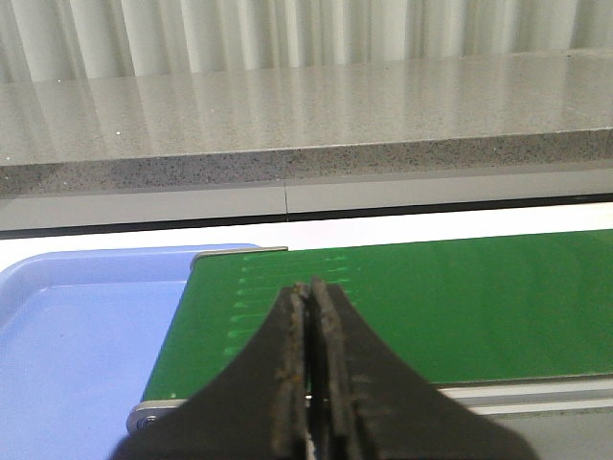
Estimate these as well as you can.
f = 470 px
the spot at pixel [328, 300] compared to the spot at pixel [366, 156], nearer	the spot at pixel [328, 300]
the spot at pixel [395, 296] to the spot at pixel [103, 58] straight line	93.4 cm
range delta the spot at pixel [103, 58] minus the spot at pixel [395, 296]	69.6 cm
